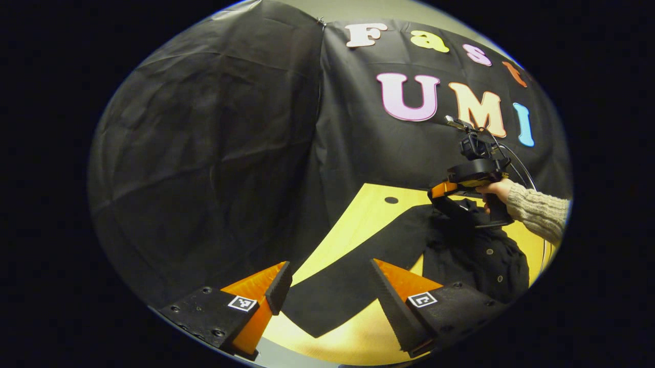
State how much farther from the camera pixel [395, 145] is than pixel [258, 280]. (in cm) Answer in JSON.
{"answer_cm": 62.1}
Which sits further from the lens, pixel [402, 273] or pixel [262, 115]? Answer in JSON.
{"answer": "pixel [262, 115]"}
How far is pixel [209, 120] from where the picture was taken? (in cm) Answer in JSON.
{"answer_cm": 29.8}
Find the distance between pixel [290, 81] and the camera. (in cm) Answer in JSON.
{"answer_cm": 53.1}
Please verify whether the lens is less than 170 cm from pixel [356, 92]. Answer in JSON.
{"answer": true}
